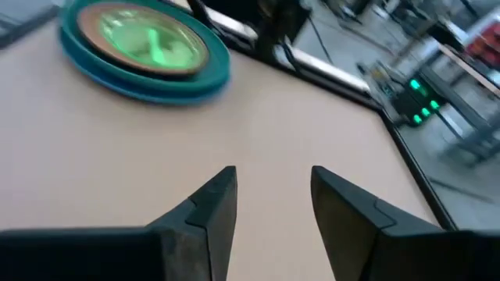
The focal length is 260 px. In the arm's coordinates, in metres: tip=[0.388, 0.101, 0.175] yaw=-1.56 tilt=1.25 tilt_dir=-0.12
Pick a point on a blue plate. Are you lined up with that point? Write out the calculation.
Blue plate: at (148, 88)
Spot straight below the gripper: below the image
Gap right in the image ≈ -0.103 m
Gap up in the image ≈ 0.233 m
Image right, in the arm's axes = (cos(yaw), sin(yaw)) = (cos(-1.56), sin(-1.56)) = (0.011, -1.000)
Image up, in the arm's axes = (-sin(yaw), cos(yaw)) = (1.000, 0.011)
Move = gap right · image right + gap up · image up = -0.103 · (0.011, -1.000) + 0.233 · (1.000, 0.011) = (0.232, 0.106) m
New position = tip + move = (0.388, 0.101) + (0.232, 0.106) = (0.620, 0.207) m
Length of the move = √(0.232² + 0.106²) = 0.255 m
Lined up (within 0.02 m)? 0.255 ≥ 0.02, so no
